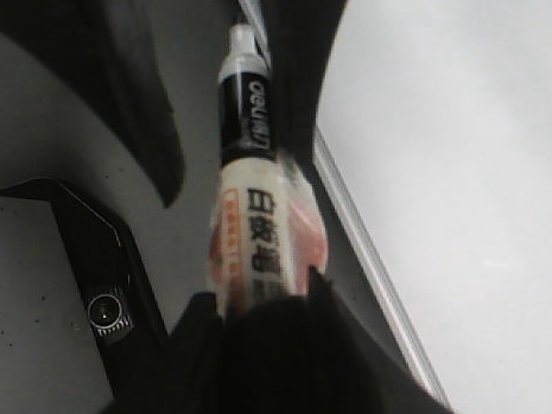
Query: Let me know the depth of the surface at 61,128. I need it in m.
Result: around 1.121 m
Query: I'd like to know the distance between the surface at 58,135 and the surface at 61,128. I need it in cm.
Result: around 1.5 cm
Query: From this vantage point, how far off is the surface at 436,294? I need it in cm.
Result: around 39.1 cm
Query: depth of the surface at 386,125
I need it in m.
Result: around 0.394 m
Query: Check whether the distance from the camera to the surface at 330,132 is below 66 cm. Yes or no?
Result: yes
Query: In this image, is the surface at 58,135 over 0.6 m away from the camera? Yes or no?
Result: yes
